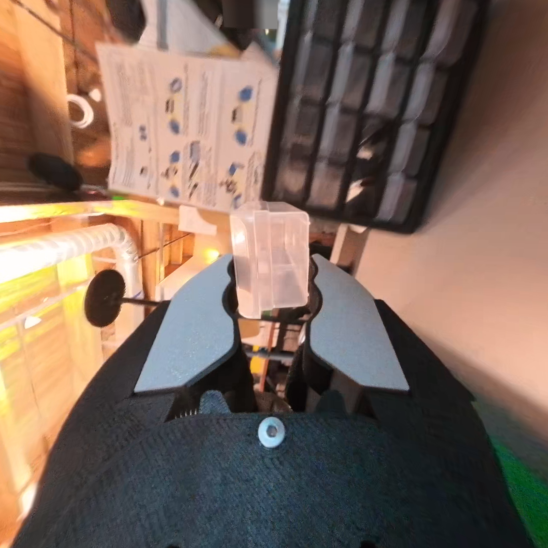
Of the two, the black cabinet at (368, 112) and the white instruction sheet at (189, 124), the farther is the white instruction sheet.
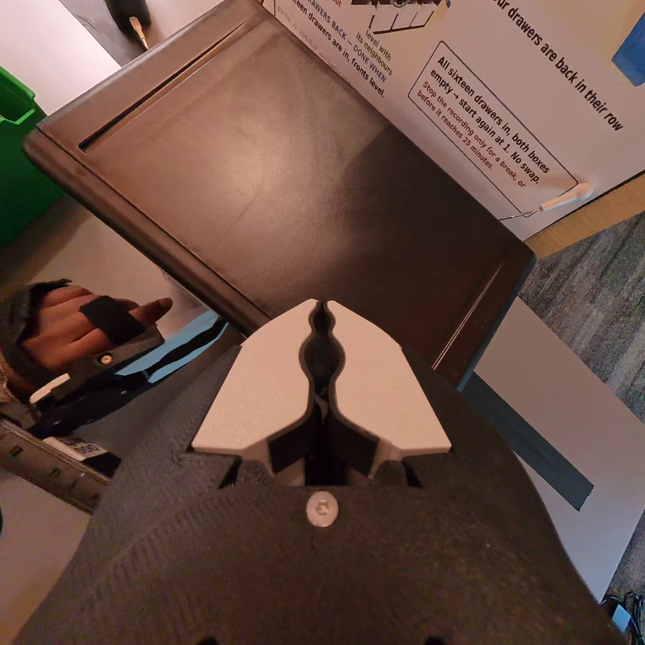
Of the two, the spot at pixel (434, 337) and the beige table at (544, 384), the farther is the beige table at (544, 384).
